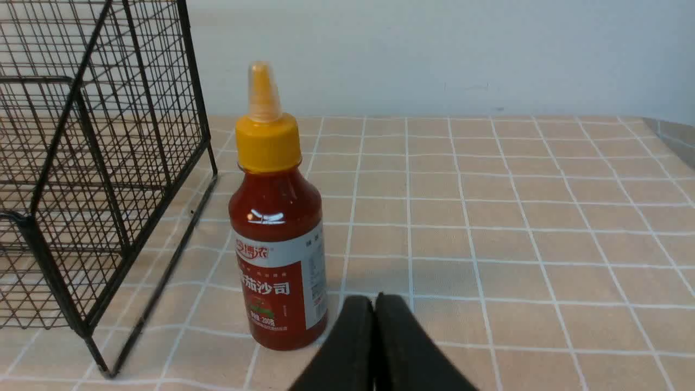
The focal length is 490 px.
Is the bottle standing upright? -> Yes, it is upright.
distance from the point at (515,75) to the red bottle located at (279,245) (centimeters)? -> 43.2
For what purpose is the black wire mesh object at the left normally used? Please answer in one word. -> Storage
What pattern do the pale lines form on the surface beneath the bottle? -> A grid pattern
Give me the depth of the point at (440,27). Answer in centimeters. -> 55.3
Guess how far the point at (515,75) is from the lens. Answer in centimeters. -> 58.5
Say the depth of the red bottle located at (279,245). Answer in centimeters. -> 26.7
